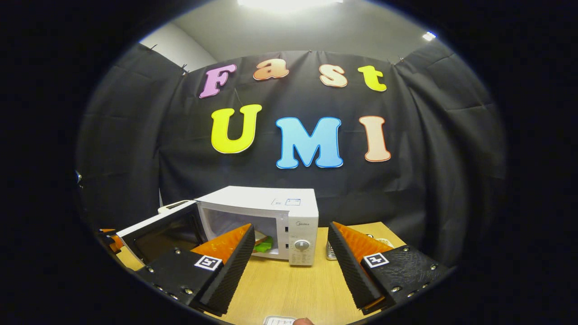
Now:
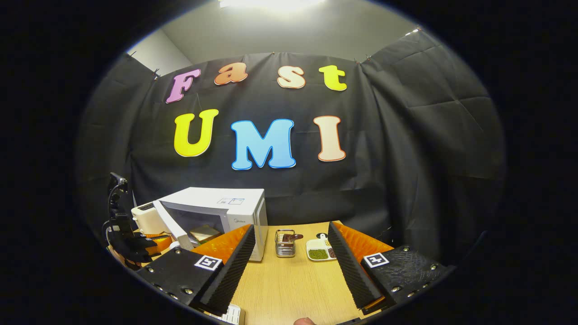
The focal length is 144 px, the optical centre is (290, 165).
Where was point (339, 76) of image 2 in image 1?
[378, 77]
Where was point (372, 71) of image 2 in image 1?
[408, 73]
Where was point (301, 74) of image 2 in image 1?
[342, 73]
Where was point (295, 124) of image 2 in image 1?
[343, 123]
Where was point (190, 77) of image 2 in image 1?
[225, 72]
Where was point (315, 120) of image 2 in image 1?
[360, 119]
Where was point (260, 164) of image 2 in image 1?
[307, 163]
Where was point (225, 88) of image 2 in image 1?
[266, 83]
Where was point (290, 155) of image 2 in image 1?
[338, 155]
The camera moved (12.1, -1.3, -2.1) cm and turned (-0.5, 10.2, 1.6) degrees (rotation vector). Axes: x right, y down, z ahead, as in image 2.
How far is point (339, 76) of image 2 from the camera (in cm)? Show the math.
Match in image 1: (378, 77)
Lens distortion: too large to triangulate
Depth by eye ≈ 84.1 cm
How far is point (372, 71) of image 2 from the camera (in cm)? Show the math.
Match in image 1: (408, 73)
Lens distortion: too large to triangulate
Depth by eye ≈ 73.0 cm
